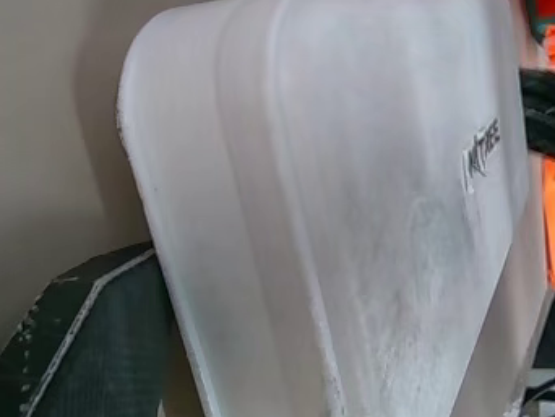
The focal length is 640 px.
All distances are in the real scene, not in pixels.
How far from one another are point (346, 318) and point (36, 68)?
0.05 meters

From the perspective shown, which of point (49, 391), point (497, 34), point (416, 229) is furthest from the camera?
point (497, 34)

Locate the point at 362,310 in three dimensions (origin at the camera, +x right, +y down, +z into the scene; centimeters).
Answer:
(1.2, 1.4, 8.8)

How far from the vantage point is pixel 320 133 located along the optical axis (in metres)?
0.08

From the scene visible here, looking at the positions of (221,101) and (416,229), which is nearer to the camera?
(221,101)

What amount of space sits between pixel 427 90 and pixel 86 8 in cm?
6.8

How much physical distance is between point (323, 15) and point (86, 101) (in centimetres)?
3.5

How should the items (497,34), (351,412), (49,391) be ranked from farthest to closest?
(497,34), (351,412), (49,391)

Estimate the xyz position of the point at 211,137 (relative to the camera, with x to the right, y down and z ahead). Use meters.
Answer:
(-0.008, -0.009, 0.080)

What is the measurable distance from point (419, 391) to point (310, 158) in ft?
0.17

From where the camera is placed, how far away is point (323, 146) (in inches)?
3.30

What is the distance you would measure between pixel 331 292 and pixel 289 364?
1.2 cm

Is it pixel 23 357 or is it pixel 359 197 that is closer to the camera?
pixel 23 357

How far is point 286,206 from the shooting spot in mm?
78

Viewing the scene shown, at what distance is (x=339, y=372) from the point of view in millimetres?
84

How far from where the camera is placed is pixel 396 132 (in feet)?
0.37

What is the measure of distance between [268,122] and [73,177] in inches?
1.26

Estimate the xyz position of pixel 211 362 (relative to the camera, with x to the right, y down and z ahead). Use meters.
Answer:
(-0.010, 0.023, 0.097)

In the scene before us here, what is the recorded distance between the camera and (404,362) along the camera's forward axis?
103 millimetres

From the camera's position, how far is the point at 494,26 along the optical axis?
176 mm

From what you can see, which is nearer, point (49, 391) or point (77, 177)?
point (49, 391)

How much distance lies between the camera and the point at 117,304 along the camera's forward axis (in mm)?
77

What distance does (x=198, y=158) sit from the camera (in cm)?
8.2
